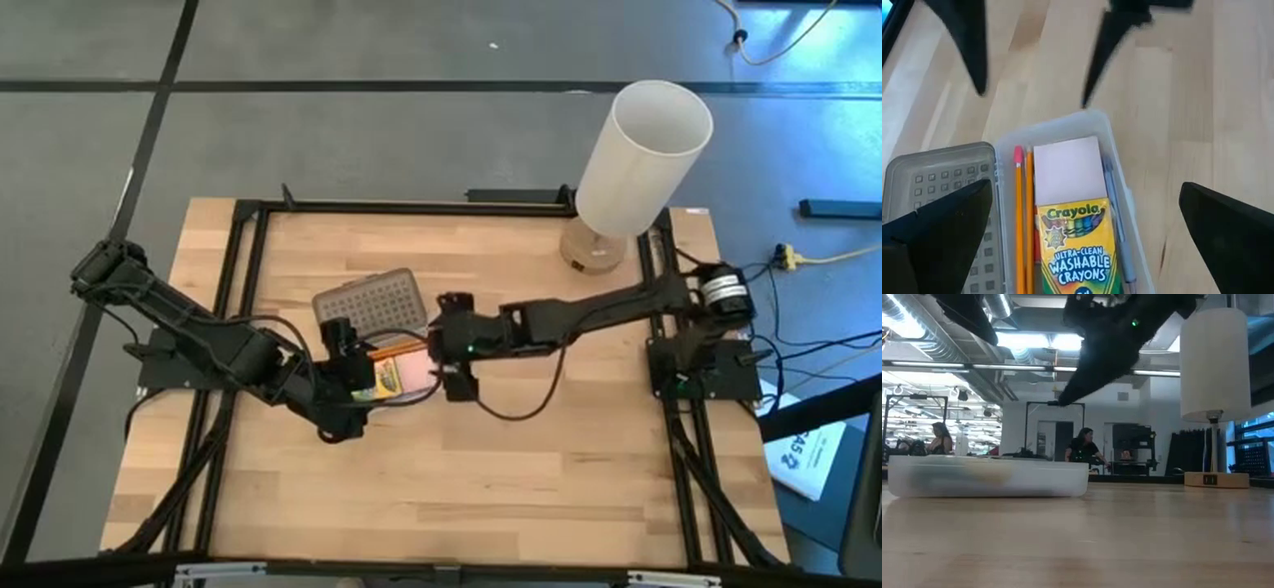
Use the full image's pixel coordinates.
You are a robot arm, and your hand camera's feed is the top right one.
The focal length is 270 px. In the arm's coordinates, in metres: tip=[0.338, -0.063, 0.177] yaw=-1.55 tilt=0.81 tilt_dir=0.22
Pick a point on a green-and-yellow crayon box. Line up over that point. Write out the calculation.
Green-and-yellow crayon box: at (1076, 244)
Spot straight below the gripper: (1108, 239)
Error right in the image ≈ -0.029 m
Error up in the image ≈ -0.003 m
Image right, in the arm's axes = (cos(yaw), sin(yaw)) = (cos(-1.55), sin(-1.55)) = (0.021, -1.000)
Image up, in the arm's axes = (-sin(yaw), cos(yaw)) = (1.000, 0.021)
Move = error right · image right + error up · image up = -0.029 · (0.021, -1.000) + (-0.003) · (1.000, 0.021) = (-0.004, 0.029) m
Target = tip + move = (0.338, -0.063) + (-0.004, 0.029) = (0.334, -0.034) m
Distance to move = √((-0.004)² + 0.029²) = 0.029 m
Lined up before moving (within 0.02 m)? 0.029 ≥ 0.02, so no
